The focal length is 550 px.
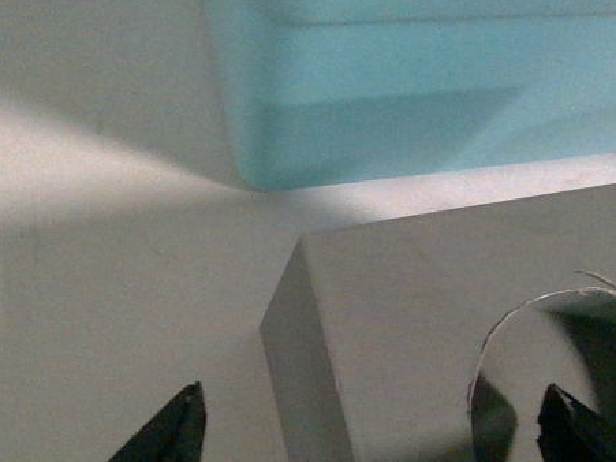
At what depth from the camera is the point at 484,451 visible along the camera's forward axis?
0.310ft

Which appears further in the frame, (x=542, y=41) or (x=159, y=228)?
(x=159, y=228)

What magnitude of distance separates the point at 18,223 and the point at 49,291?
2.4 cm

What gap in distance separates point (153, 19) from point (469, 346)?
0.17m

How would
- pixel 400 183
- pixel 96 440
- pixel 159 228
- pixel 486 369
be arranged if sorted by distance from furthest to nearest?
pixel 400 183, pixel 159 228, pixel 96 440, pixel 486 369

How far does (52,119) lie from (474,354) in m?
0.16

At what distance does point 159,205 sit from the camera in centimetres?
17.7

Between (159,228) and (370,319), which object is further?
(159,228)

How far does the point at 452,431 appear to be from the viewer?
83 mm

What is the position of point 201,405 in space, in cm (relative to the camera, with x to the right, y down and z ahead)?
(-2.0, 3.2, 9.8)

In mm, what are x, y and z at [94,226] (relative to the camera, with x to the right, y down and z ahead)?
(-66, -1, 171)

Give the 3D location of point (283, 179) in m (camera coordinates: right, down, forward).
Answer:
(-0.008, -0.016, 0.176)

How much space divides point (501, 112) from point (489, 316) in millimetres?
80

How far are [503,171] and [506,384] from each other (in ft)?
0.39

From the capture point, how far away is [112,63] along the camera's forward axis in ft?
0.64

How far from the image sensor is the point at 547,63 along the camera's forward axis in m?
0.13

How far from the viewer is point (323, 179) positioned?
0.599ft

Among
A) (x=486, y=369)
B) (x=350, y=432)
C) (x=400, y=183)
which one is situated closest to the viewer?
(x=350, y=432)

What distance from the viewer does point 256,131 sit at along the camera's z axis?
5.68 inches

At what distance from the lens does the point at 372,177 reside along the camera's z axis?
0.19 metres

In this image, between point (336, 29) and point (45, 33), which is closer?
point (336, 29)

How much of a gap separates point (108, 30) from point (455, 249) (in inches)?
6.25

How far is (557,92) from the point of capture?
0.482 ft
